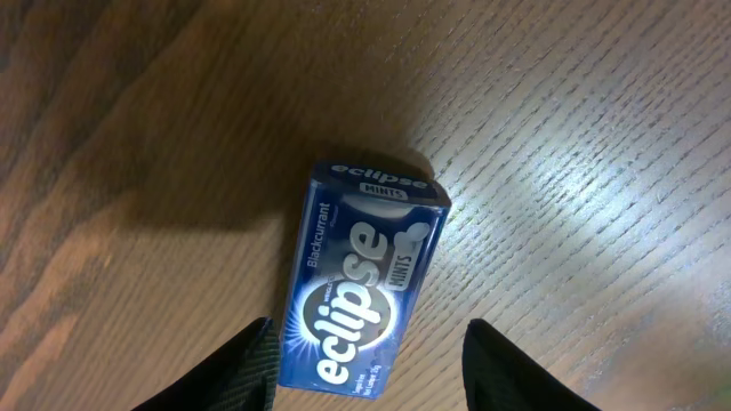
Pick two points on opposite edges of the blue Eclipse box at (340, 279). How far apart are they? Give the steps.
Actual size ~ 3.7 cm
Endpoints: (294, 269), (417, 296)
Size in pixels = sqrt((417 - 294)**2 + (296 - 269)**2) = 126 px
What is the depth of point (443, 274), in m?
0.135
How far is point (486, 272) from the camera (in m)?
0.135
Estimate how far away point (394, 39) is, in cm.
10.3
